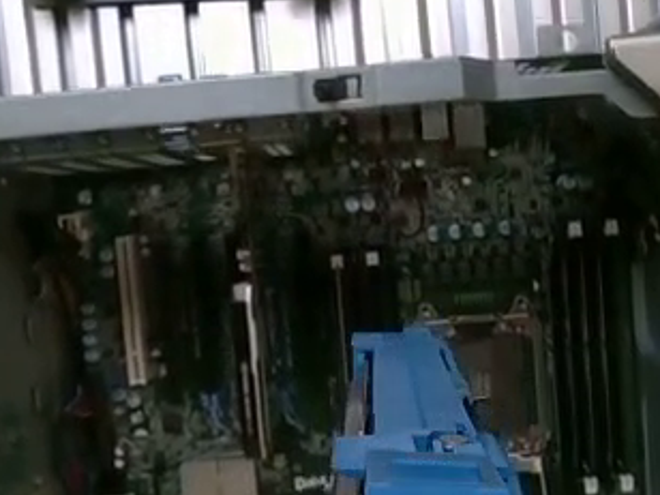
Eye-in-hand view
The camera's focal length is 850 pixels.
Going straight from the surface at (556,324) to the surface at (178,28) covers 28 cm.
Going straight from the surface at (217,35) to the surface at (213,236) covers 12 cm.
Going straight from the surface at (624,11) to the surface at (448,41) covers 11 cm.
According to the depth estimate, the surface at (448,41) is 51 cm from the camera.
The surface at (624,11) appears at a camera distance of 50 cm.
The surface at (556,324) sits 50 cm from the camera.
